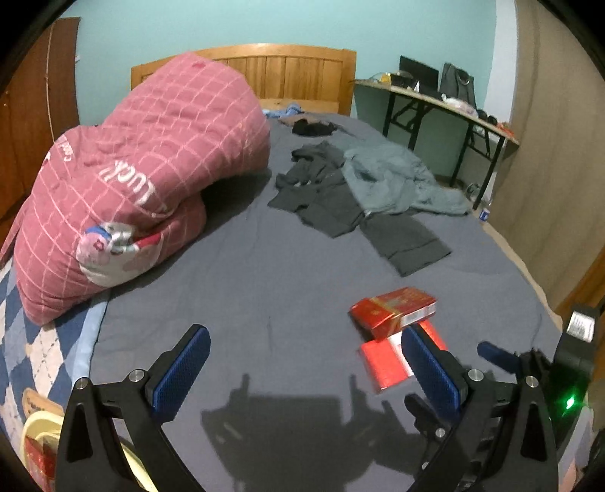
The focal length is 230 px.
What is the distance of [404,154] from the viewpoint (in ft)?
2.35

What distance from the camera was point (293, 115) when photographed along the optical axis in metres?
1.24

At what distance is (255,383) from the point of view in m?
0.20

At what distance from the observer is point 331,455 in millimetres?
144

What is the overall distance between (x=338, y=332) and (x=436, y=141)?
2250mm

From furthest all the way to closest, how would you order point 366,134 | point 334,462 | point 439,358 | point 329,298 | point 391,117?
point 391,117 > point 366,134 > point 329,298 > point 334,462 > point 439,358

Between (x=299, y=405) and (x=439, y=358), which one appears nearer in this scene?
(x=439, y=358)

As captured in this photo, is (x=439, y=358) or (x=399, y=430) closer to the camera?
(x=439, y=358)

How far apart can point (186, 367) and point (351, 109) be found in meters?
1.84

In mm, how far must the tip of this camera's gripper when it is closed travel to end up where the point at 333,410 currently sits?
107

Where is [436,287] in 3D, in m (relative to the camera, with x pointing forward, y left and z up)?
(0.285, -0.179, -0.035)

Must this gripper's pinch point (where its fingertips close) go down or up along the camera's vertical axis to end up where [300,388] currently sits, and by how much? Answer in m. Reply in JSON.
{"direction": "down", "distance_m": 0.079}

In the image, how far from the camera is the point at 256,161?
1.367 ft

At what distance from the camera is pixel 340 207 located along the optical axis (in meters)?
0.44

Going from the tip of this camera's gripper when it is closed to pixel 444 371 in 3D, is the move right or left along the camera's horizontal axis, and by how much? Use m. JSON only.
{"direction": "right", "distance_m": 0.049}

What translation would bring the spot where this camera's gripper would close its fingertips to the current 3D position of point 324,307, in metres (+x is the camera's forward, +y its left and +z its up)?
(0.124, -0.021, -0.015)

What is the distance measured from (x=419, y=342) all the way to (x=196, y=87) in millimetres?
570

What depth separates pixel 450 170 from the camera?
196.2 centimetres

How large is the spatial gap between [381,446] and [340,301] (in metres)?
0.16

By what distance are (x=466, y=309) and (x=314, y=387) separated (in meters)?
0.23

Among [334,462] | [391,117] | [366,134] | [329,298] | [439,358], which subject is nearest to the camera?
[439,358]

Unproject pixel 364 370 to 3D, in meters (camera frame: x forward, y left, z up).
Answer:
(0.200, -0.056, -0.102)

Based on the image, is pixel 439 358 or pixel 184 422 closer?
pixel 439 358

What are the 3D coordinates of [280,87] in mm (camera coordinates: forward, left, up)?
(1284, 172, 1190)

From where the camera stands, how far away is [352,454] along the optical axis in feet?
0.47

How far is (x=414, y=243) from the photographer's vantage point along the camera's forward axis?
1.164 ft

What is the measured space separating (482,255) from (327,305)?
0.33 metres
